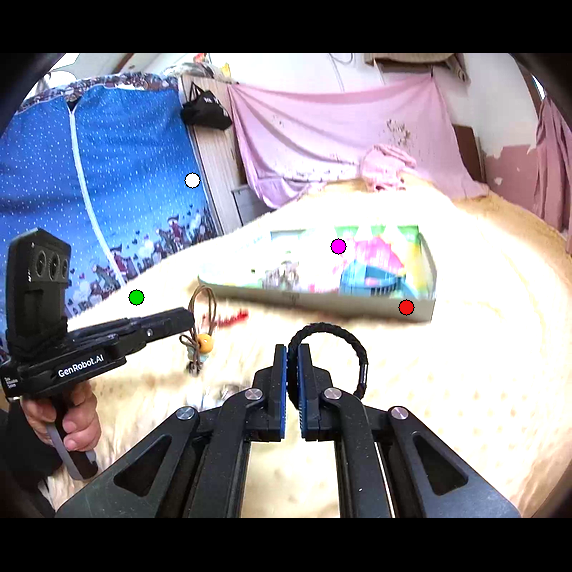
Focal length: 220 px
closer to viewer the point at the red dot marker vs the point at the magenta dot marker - The point at the red dot marker
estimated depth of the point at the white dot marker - 109 cm
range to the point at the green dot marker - 39 cm
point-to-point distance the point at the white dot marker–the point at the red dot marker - 132 cm
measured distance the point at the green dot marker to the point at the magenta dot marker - 44 cm
